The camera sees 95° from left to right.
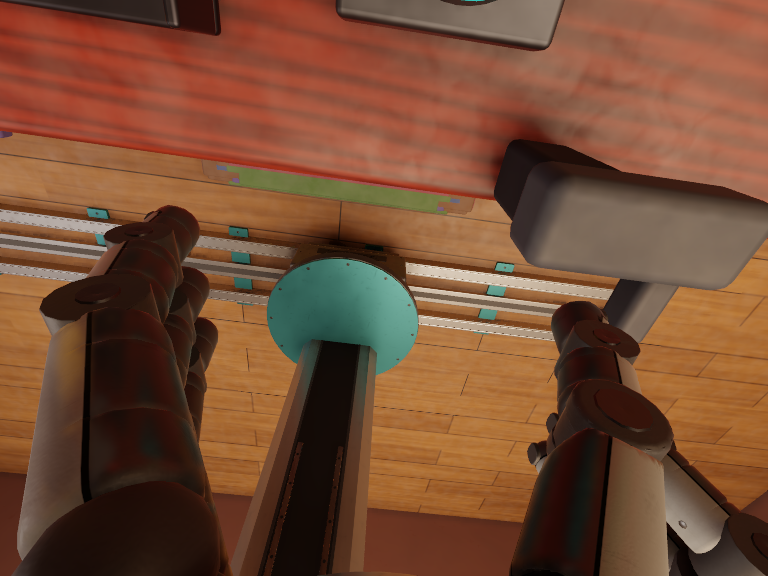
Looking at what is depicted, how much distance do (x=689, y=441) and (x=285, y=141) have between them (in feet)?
7.130

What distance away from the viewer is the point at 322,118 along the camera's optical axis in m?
0.272

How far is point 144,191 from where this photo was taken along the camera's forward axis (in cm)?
106.6

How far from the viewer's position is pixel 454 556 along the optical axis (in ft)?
6.129

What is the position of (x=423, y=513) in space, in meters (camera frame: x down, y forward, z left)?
(1.306, 2.030, -0.229)

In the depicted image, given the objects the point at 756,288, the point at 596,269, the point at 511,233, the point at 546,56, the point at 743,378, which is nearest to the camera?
the point at 596,269

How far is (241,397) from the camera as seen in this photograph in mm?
1547

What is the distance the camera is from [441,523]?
1.998 m

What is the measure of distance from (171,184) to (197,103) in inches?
37.07

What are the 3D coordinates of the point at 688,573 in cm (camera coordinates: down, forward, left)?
(8.5, 10.5, -9.1)

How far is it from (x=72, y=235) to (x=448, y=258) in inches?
48.74

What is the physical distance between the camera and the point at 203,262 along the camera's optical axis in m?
1.161

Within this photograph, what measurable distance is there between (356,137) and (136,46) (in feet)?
0.546

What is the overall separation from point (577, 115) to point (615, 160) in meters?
0.051

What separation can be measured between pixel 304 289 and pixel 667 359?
141.0 cm

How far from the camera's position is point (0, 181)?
1.061 meters

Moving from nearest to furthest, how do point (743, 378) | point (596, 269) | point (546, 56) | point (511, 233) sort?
point (596, 269) < point (511, 233) < point (546, 56) < point (743, 378)

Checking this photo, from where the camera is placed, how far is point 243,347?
1.391 metres

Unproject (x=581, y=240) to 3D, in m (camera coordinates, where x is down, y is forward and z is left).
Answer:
(-0.024, 0.180, -0.101)

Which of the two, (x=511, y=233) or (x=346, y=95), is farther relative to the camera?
(x=346, y=95)

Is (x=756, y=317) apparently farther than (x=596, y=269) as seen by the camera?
Yes

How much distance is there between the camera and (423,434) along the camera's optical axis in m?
1.650

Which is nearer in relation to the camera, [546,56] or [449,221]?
[546,56]
